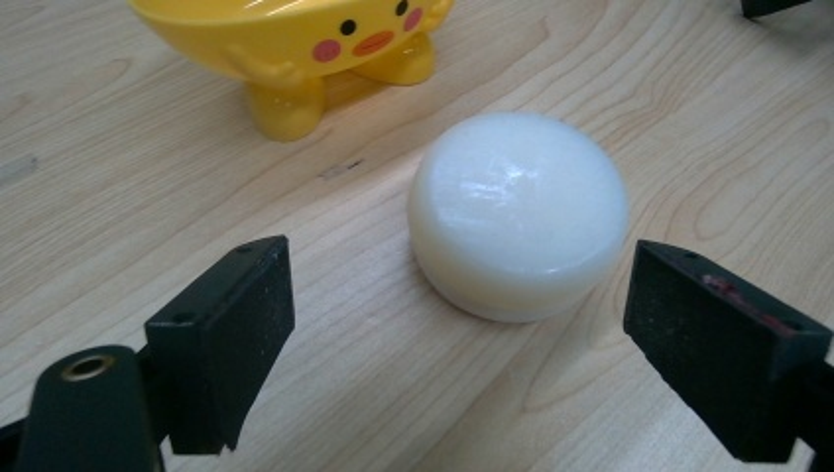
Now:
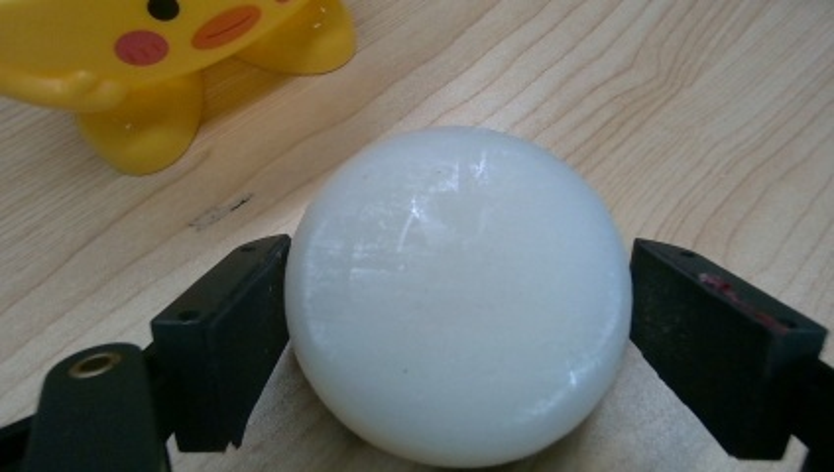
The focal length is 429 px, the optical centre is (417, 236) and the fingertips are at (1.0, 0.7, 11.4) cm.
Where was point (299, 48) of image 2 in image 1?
[396, 65]
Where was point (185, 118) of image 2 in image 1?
[317, 106]
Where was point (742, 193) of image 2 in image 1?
[709, 184]
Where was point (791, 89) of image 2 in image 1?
[747, 119]
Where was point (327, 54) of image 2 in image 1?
[415, 71]
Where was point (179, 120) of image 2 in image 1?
[315, 106]
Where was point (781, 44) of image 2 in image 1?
[742, 89]
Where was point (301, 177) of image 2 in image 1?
[397, 151]
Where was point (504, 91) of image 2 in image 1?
[540, 106]
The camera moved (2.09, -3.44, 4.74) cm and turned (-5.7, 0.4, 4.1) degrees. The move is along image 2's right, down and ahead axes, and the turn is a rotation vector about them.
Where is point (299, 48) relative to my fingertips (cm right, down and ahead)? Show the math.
In image 1: (396, 65)
Lens distortion: small
Corrected for the turn = (396, 65) rotated by (5.7, -0.4, -4.1) degrees = (378, 15)
Disparity in x = 378 - 299 = 79 px
Pixels from centre = 378 - 417 = -39 px
Depth = (focal length · move right - pixels from centre · move ahead) / disparity = (429 · 2.09 - (-39) · 4.74) / 79 = (896.61 - (-184.86)) / 79 = 1081.47 / 79 = 13.7 cm
Right of the camera = (x - centre x) · depth / focal length = (299 - 417) · 13.7 / 429 = -3.8 cm
Down from the camera = (y - centre y) · depth / focal length = (48 - 236) · 13.7 / 429 = -6.0 cm
Offset = (right, down, depth) - fingertips = (-3.8, -6.0, 13.7) - (1.0, 0.7, 11.4) = (-4.8, -6.7, 2.3) cm
Between the fingers? no
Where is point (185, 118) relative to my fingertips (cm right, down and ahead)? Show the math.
In image 1: (317, 106)
Lens distortion: small
Corrected for the turn = (317, 106) rotated by (5.7, -0.4, -4.1) degrees = (299, 66)
Disparity in x = 299 - 185 = 114 px
Pixels from centre = 299 - 417 = -118 px
Depth = (focal length · move right - pixels from centre · move ahead) / disparity = (429 · 2.09 - (-118) · 4.74) / 114 = (896.61 - (-559.32)) / 114 = 1455.93 / 114 = 12.8 cm
Right of the camera = (x - centre x) · depth / focal length = (185 - 417) · 12.8 / 429 = -6.9 cm
Down from the camera = (y - centre y) · depth / focal length = (118 - 236) · 12.8 / 429 = -3.5 cm
Offset = (right, down, depth) - fingertips = (-6.9, -3.5, 12.8) - (1.0, 0.7, 11.4) = (-7.9, -4.2, 1.4) cm
Between the fingers? no
